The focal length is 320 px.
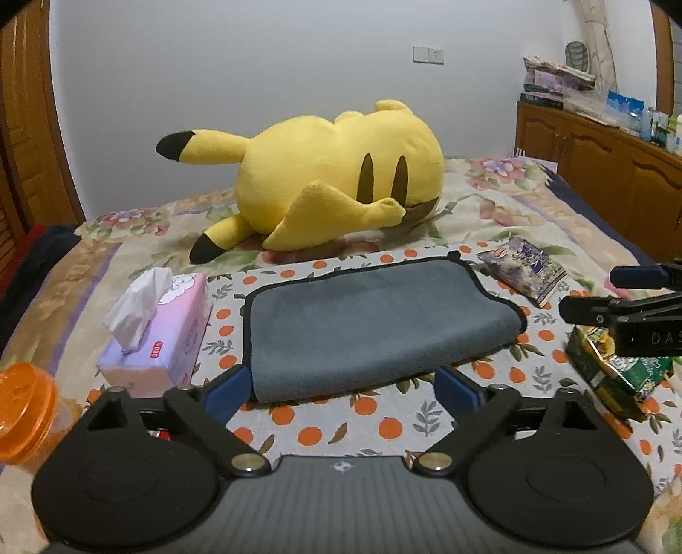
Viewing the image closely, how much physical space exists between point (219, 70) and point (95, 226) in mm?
1007

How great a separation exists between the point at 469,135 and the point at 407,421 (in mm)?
1766

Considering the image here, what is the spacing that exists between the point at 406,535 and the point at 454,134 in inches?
73.31

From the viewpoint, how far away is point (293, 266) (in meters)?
0.48

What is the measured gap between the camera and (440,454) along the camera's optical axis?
0.06m

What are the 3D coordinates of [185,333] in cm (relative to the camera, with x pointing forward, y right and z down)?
(30.2, -16.6, 4.0)

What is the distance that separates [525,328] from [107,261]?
750mm

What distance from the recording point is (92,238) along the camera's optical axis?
598mm

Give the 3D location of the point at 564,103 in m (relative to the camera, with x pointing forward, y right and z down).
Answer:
(1.100, 1.129, -0.981)

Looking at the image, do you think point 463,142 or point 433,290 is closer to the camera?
point 433,290

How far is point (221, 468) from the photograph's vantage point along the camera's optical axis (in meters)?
0.06

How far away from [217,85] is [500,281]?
1.49 m

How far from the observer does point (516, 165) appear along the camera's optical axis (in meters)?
0.86

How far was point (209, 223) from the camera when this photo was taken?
67.7cm

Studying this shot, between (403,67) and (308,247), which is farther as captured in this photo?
(403,67)

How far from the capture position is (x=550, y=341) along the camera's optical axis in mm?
321

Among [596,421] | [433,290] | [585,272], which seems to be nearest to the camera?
[596,421]

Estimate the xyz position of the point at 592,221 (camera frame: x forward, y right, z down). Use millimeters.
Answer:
(631, 658, -196)

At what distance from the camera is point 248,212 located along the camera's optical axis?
519 millimetres

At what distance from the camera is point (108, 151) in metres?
1.21

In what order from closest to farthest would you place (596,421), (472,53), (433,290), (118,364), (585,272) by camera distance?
(596,421) < (118,364) < (433,290) < (585,272) < (472,53)

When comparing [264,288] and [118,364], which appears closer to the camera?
[118,364]

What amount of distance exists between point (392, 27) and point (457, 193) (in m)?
1.14
